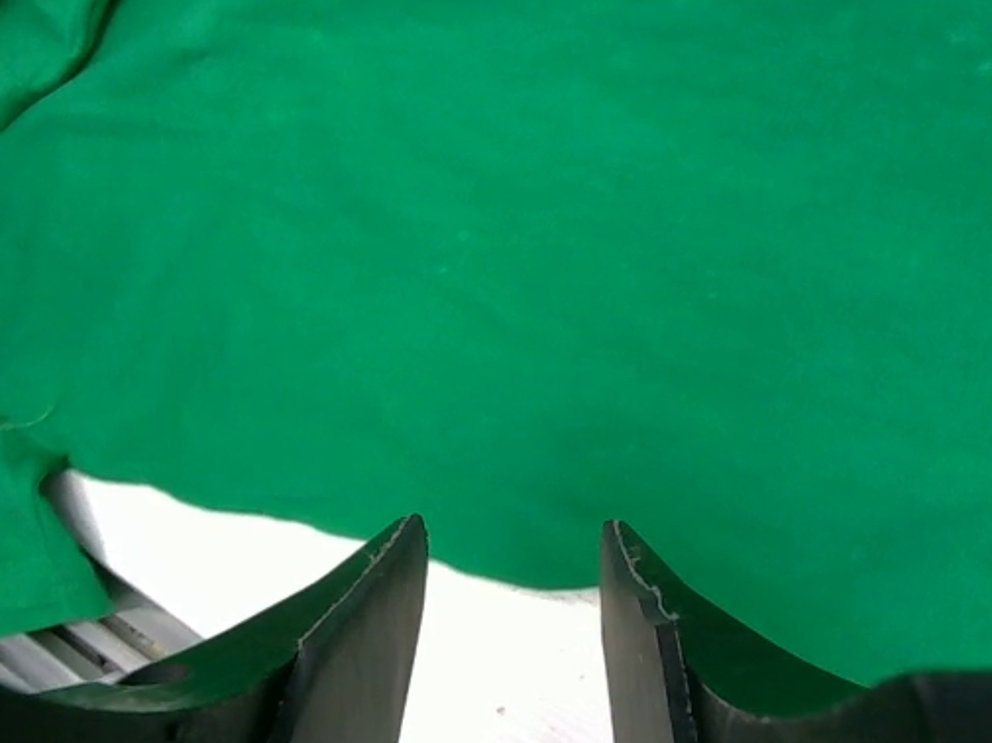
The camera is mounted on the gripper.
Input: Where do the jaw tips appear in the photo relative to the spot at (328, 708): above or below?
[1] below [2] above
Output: [2]
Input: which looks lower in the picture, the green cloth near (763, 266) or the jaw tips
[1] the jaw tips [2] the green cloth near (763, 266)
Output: [1]
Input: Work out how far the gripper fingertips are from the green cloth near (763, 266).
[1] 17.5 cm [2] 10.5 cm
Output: [2]
